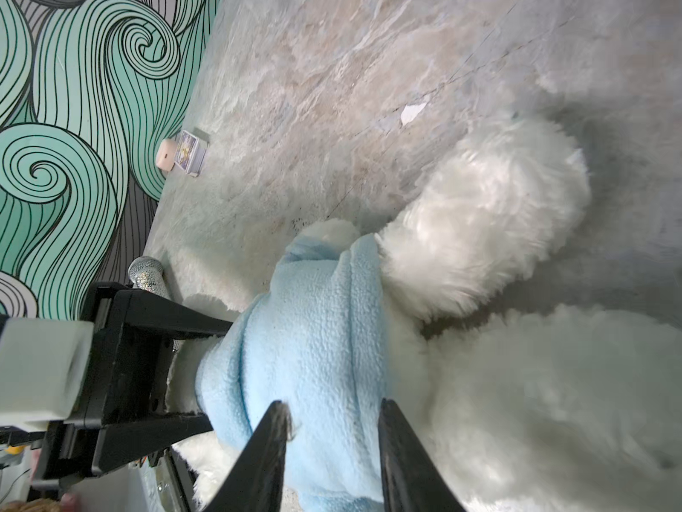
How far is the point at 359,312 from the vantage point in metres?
0.120

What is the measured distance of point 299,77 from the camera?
33.2 cm

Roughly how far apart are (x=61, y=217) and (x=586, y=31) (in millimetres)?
788

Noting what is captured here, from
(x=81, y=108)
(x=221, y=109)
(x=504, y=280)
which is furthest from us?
(x=81, y=108)

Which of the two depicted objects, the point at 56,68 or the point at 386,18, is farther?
the point at 56,68

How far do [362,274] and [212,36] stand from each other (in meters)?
0.659

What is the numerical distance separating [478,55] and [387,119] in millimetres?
71

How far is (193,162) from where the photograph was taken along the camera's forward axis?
18.55 inches

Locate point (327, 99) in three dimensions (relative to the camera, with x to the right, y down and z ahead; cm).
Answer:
(-1.3, -15.0, 29.1)

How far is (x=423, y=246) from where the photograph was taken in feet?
0.423

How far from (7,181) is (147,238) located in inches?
8.95

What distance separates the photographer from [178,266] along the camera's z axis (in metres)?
0.474

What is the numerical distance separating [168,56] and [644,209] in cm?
76.1

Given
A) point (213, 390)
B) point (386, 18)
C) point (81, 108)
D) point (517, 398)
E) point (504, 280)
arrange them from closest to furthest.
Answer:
1. point (517, 398)
2. point (504, 280)
3. point (213, 390)
4. point (386, 18)
5. point (81, 108)

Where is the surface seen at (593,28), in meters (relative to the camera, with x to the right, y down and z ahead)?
(0.134, -0.114, 0.156)

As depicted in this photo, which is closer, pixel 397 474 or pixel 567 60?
pixel 397 474

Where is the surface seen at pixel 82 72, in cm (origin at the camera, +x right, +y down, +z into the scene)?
(-47.4, -31.5, 50.5)

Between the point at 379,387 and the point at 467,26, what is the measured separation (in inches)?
9.12

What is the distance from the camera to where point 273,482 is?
7.0 cm

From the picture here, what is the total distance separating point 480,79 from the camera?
192 millimetres

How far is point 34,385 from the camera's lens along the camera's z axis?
0.327ft

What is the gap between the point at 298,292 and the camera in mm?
145

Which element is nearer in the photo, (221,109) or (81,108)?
(221,109)
